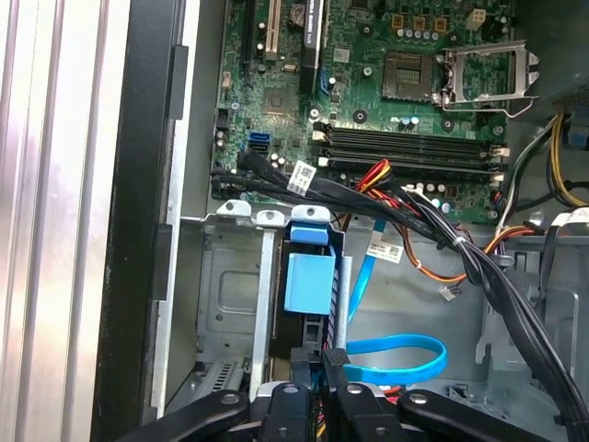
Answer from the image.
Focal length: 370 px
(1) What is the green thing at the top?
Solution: A computer motherboard
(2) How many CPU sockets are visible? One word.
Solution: One
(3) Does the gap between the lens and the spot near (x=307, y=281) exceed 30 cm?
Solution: No.
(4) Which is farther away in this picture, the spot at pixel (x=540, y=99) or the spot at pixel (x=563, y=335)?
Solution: The spot at pixel (x=540, y=99).
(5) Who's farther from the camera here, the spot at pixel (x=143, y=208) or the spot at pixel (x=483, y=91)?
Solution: The spot at pixel (x=483, y=91).
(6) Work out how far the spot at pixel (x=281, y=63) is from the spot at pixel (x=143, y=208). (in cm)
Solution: Approx. 21.2 cm.
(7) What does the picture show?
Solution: A black gripper reaches into an open desktop computer case with a green motherboard, bundled cables and a blue drive bracket.
